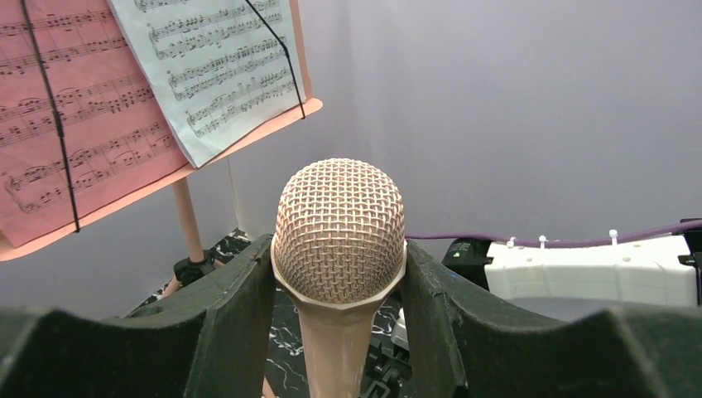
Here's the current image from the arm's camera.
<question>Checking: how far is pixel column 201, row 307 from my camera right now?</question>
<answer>77 mm.</answer>
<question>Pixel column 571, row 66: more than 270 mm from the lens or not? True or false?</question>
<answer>True.</answer>
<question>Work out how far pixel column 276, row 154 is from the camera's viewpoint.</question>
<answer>841 mm.</answer>
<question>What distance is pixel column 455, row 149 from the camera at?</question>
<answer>650 mm.</answer>
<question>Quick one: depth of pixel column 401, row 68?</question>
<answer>622 mm.</answer>
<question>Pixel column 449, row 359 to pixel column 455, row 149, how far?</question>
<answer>611 mm.</answer>
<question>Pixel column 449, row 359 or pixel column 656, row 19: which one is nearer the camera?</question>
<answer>Pixel column 449, row 359.</answer>
